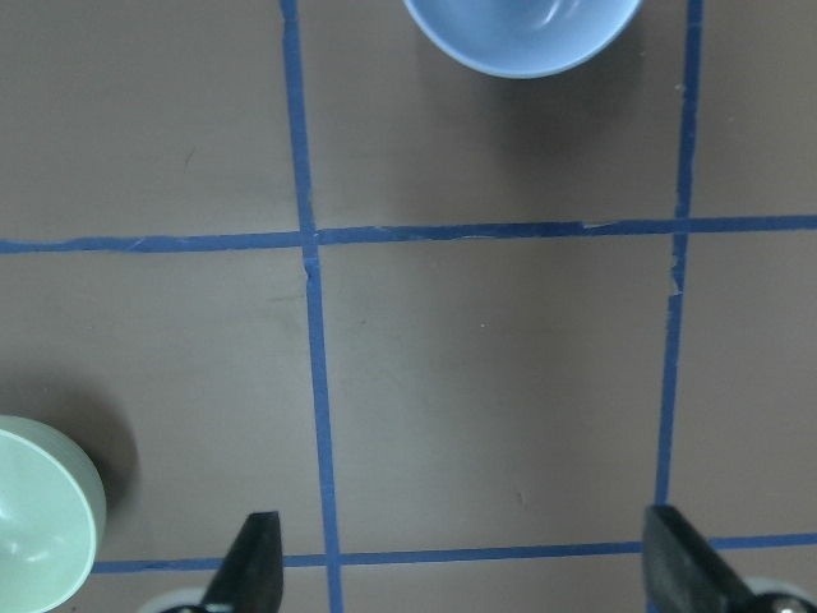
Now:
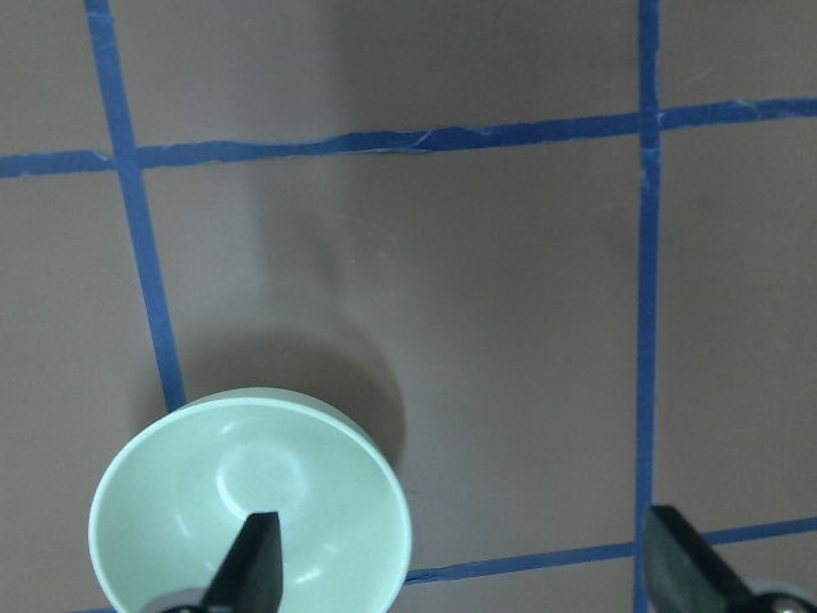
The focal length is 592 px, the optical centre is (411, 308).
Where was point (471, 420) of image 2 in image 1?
[188, 449]
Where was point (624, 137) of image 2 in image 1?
[290, 249]
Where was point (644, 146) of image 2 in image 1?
[305, 256]
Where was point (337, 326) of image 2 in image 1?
[81, 372]
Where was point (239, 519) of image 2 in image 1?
[11, 508]
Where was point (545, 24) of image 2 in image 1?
[223, 168]
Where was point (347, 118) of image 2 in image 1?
[82, 227]
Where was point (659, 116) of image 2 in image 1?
[315, 235]
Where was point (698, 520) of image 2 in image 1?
[380, 542]
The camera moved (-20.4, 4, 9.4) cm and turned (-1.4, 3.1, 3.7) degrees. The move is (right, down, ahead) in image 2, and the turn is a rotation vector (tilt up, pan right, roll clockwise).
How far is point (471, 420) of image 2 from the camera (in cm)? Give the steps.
Same point in image 1: (188, 449)
Lens distortion: small
With the camera's turn undone = (188, 449) rotated by (1.4, -3.1, -3.7) degrees = (161, 452)
Parallax in x = 161 - 471 = -310 px
Pixels from centre = 161 - 411 = -250 px
Depth = (focal length × move right - pixels from centre × move ahead) / parallax = (592 × (-20.4) - (-250) × 9.4) / (-310) = (-12076.8 - (-2350)) / (-310) = -9726.8 / (-310) = 31.4 cm
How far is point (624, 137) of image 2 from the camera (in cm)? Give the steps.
Same point in image 1: (290, 249)
Lens distortion: small
With the camera's turn undone = (290, 249) rotated by (1.4, -3.1, -3.7) degrees = (252, 243)
Parallax in x = 252 - 624 = -372 px
Pixels from centre = 252 - 411 = -159 px
Depth = (focal length × move right - pixels from centre × move ahead) / parallax = (592 × (-20.4) - (-159) × 9.4) / (-372) = (-12076.8 - (-1494.6)) / (-372) = -10582.2 / (-372) = 28.4 cm
